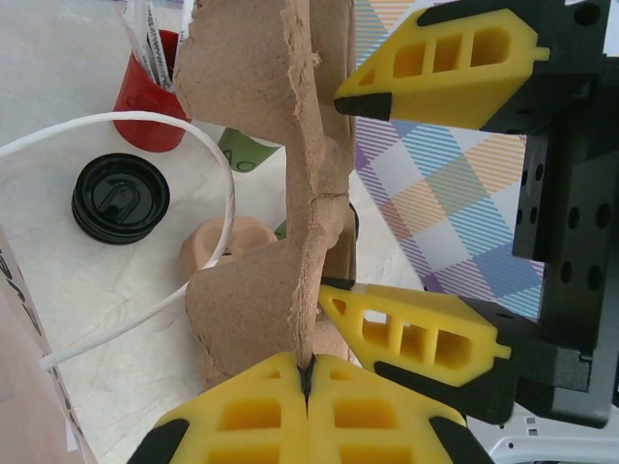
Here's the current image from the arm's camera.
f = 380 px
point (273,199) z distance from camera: 23.1 inches.
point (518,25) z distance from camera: 4.1 inches.
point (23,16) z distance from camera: 18.6 inches.
